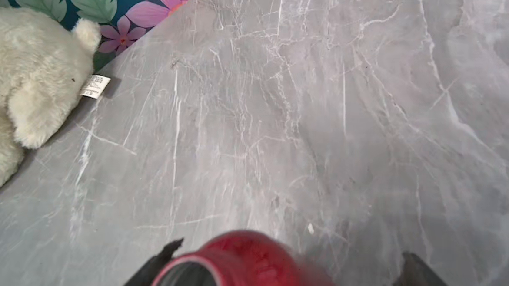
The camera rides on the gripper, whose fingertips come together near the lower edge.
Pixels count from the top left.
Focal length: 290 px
Measured left/right from the fingertips, the cream plush dog sits 249 millimetres left.
Relative to the camera, the cream plush dog sits at a depth of 267 millimetres.
